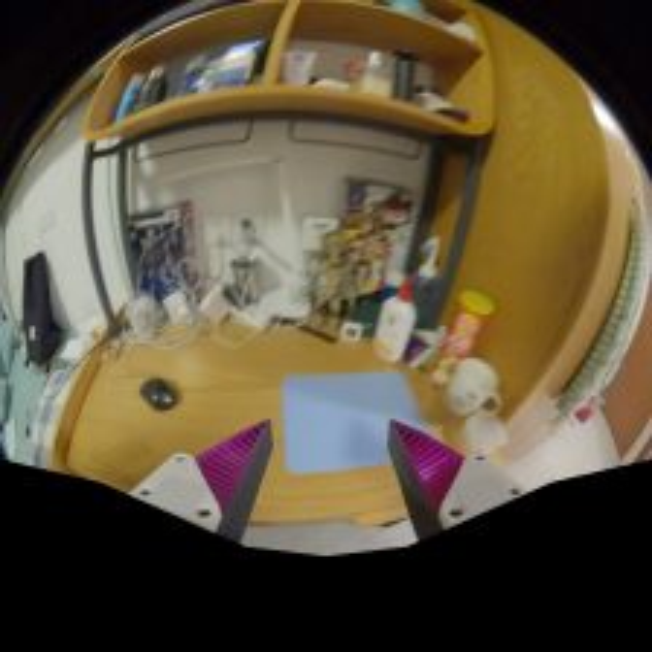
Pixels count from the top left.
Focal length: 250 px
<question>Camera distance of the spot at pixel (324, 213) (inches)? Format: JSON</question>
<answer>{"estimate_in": 25.7}</answer>
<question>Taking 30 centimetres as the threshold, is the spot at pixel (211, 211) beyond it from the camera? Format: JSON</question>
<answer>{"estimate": true}</answer>
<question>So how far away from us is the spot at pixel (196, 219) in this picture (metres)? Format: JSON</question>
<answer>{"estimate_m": 0.595}</answer>
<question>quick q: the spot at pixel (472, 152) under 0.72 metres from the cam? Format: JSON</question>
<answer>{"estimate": true}</answer>
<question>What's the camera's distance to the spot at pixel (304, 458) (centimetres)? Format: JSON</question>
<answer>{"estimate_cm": 39.4}</answer>
